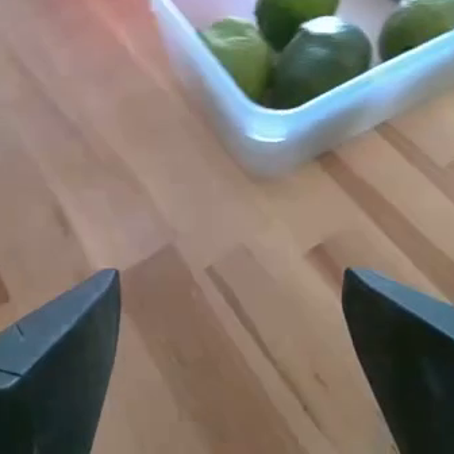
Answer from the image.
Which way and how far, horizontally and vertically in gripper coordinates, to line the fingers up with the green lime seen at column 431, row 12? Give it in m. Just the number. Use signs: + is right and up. 0.121, 0.075
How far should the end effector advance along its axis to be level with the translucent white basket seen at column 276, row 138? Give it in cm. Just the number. 10.3
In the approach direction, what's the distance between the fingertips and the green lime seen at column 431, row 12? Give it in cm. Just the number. 17.6
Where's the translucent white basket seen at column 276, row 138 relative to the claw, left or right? right
